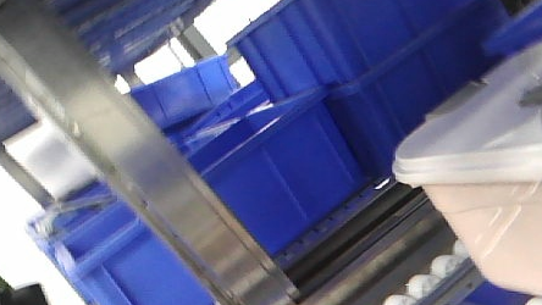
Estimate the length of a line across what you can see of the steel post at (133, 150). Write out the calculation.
True size ≈ 7.6 cm
Endpoints: (103, 179), (158, 127)
Size in the image = √((158 − 103)² + (179 − 127)²) = 76 px
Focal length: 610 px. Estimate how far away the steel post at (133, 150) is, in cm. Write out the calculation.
Depth = focal length × true size / size in the image = 610 × 7.6 / 76 = 61.0 cm
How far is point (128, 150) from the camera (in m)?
0.590
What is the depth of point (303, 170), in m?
0.863
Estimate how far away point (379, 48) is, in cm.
83.1
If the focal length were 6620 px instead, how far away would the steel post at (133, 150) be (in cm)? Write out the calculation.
Depth = focal length × true size / size in the image = 6620 × 7.6 / 76 = 662.0 cm
